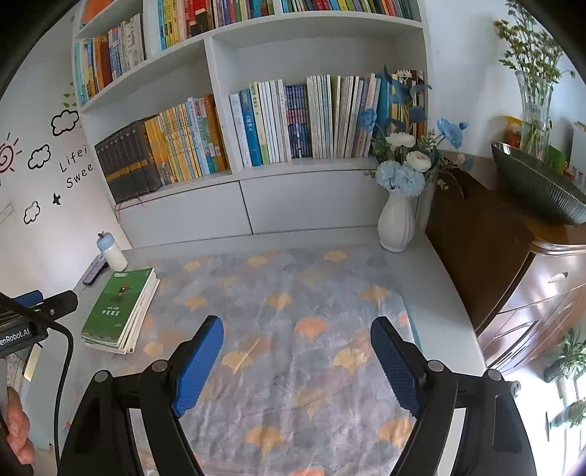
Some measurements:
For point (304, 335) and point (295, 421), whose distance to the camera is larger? point (304, 335)
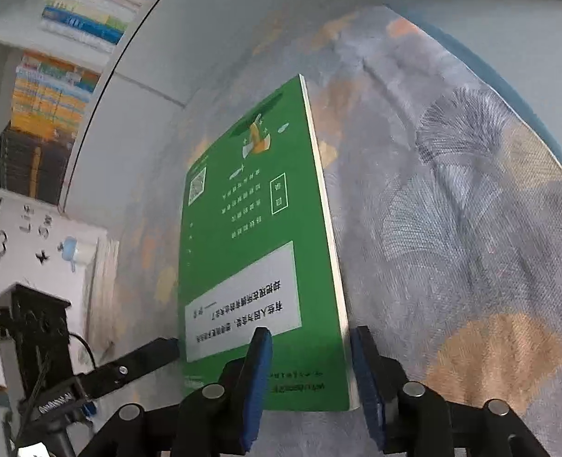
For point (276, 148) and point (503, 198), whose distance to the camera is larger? point (276, 148)
